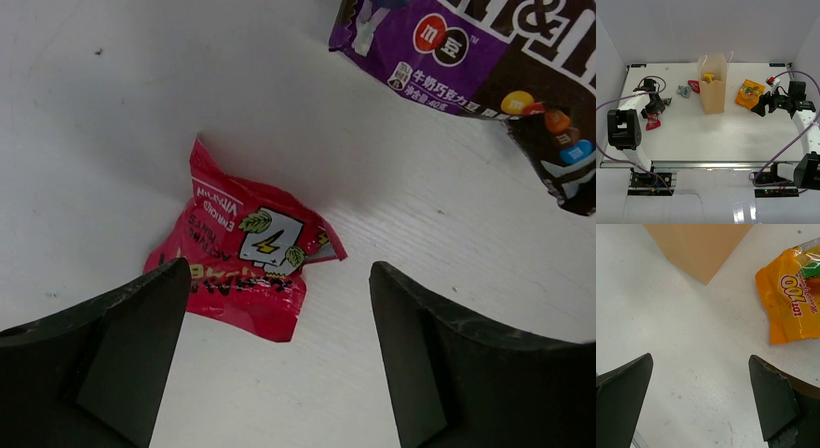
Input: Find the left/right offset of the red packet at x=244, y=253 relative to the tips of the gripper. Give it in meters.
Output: left 0.015 m
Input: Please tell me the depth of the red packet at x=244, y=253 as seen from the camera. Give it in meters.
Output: 0.160 m
